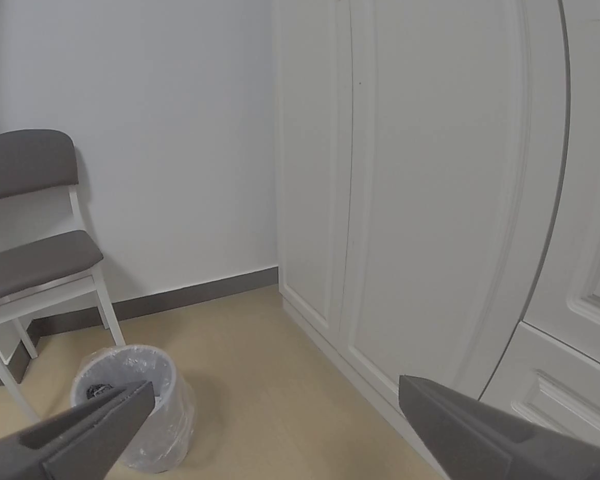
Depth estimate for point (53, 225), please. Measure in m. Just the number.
0.724
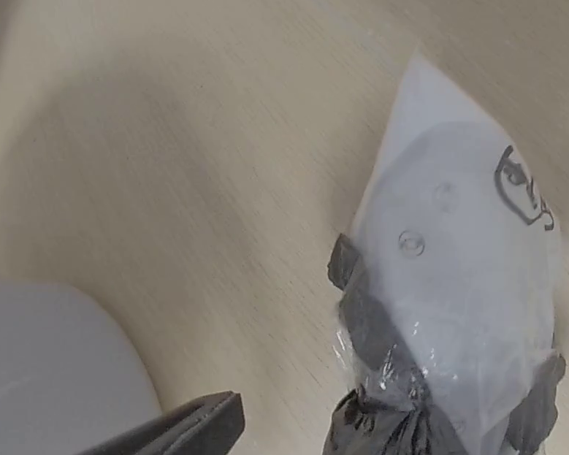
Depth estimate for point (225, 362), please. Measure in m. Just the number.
0.211
